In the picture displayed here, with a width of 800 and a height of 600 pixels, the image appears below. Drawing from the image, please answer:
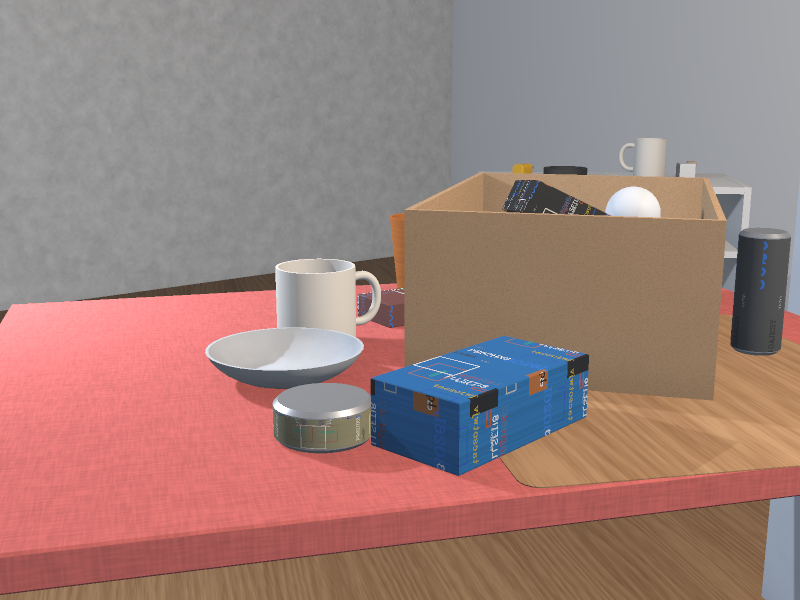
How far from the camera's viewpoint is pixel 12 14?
147.08 inches

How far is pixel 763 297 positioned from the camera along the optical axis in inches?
40.31

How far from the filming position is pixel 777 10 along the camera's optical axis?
11.850 ft

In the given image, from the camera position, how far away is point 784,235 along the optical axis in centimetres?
101.4

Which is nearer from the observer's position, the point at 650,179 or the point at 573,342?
the point at 573,342

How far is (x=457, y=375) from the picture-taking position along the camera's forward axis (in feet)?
2.557

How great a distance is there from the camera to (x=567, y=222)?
896mm

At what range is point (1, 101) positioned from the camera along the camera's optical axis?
3768mm

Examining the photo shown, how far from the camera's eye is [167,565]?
63.9 centimetres

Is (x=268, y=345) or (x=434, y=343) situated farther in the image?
(x=268, y=345)

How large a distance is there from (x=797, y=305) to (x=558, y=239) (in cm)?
86.3

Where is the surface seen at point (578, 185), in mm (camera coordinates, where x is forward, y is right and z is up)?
(1274, 238, 153)

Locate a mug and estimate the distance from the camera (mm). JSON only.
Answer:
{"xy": [322, 295], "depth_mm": 1034}

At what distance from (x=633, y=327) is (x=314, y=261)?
15.32 inches

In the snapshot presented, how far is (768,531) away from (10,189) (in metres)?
3.207

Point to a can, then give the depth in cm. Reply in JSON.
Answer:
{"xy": [322, 417], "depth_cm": 76.4}

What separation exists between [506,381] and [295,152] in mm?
3980

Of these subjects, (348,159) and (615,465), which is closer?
(615,465)

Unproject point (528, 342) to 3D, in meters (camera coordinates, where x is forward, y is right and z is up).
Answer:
(0.877, 0.118, -0.039)
